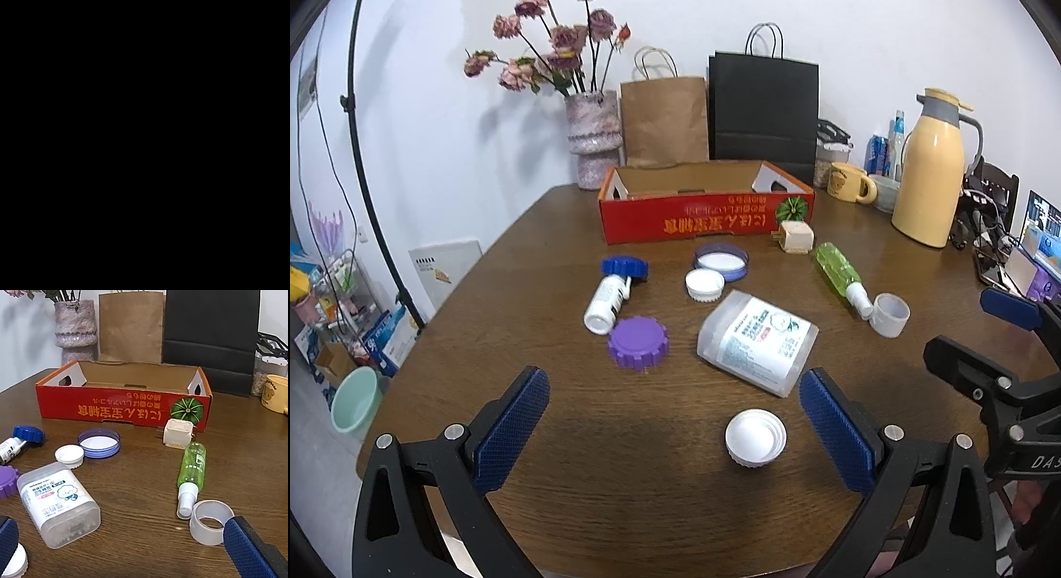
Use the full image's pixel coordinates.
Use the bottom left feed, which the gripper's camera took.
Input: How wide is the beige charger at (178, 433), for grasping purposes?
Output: Just about 4.5 cm.
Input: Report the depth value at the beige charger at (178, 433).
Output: Estimated at 37.4 cm.
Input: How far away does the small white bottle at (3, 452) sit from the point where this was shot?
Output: Maybe 33.4 cm.
